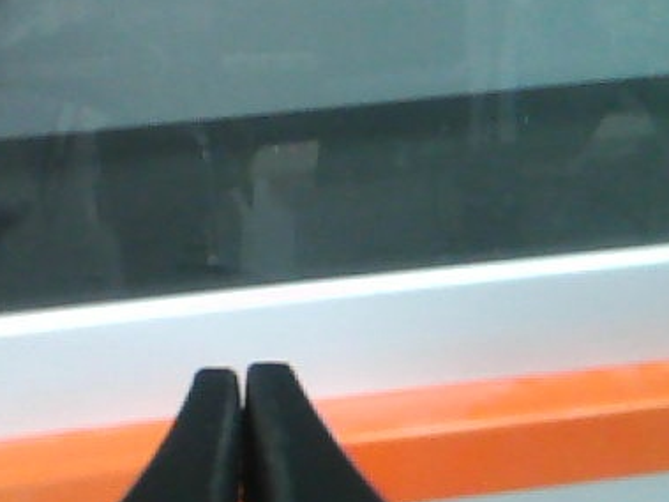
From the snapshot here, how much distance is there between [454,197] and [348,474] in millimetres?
607

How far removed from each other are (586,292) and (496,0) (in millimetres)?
757

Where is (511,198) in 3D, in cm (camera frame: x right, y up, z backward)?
(13.3, 4.0, -67.4)

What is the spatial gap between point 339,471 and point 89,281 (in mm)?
498

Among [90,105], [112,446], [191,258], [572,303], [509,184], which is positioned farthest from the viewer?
[90,105]

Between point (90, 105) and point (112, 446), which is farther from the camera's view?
point (90, 105)

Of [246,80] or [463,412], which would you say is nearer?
[463,412]

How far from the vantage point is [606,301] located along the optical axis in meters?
0.269

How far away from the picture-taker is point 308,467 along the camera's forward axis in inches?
3.52

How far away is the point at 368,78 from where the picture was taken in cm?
97.0

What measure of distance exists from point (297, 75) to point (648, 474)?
0.745 metres

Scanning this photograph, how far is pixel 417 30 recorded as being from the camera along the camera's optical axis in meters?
0.957

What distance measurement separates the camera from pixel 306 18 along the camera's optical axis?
3.043 feet

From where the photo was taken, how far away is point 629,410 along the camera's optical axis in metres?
0.260

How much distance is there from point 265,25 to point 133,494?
88.4 cm

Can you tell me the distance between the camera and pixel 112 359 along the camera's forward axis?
246mm

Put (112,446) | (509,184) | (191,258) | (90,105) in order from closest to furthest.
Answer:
(112,446) → (191,258) → (509,184) → (90,105)

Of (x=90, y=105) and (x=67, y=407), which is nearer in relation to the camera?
(x=67, y=407)

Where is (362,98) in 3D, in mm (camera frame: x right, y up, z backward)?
(32, 172, -974)

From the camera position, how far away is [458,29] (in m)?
0.966

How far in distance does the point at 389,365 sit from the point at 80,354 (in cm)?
9.1

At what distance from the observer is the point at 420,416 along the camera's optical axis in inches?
10.14

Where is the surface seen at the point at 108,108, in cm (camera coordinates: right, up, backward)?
(-24.8, 15.6, -92.6)
